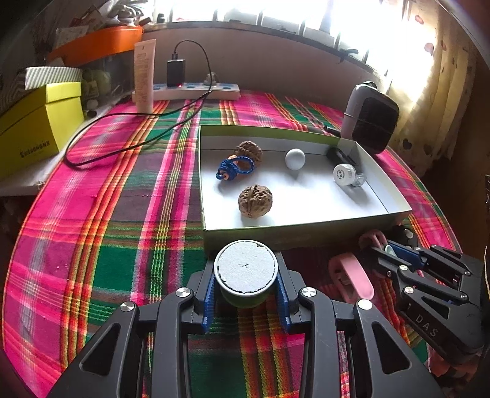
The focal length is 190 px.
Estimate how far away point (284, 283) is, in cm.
8.5
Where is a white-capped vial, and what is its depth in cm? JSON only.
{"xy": [346, 174], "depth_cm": 20.5}
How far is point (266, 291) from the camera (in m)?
0.088
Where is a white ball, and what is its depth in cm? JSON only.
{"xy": [295, 159], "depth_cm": 21.0}
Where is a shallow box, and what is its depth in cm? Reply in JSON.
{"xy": [306, 227], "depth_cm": 12.5}
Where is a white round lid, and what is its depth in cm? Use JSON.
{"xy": [245, 266], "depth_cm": 9.6}
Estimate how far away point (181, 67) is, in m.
0.321
